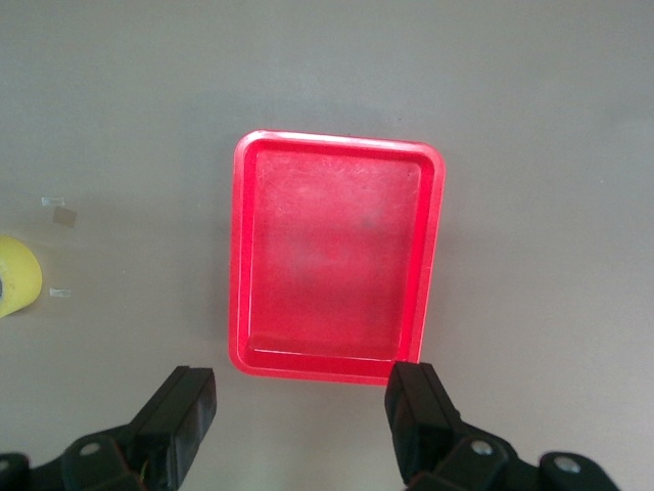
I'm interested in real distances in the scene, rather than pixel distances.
* **range point (409, 270) to point (457, 412):** 40.4 cm
* **tape position in the image:** (15, 276)
